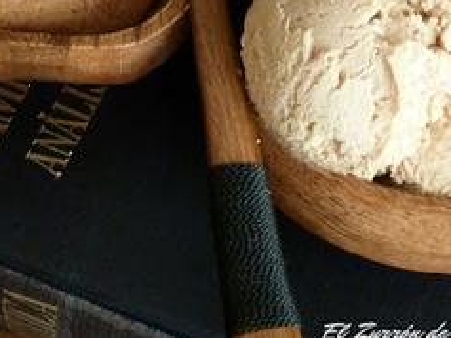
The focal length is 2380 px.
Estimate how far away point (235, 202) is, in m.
0.49
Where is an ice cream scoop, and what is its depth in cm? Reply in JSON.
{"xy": [370, 37], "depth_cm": 49.4}
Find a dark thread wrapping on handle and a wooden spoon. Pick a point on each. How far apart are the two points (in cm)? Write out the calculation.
Dark thread wrapping on handle: pixel (250, 251), depth ~ 48.9 cm
Wooden spoon: pixel (217, 57), depth ~ 51.6 cm
Difference across the image ~ 4.0 cm
Depth difference = 51.6 - 48.9 = 2.7 cm
Distance = sqrt(difference across the image**2 + depth difference**2) = sqrt(4.0**2 + 2.7**2) = 4.8 cm
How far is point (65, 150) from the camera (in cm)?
55.5
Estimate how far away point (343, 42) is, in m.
0.49
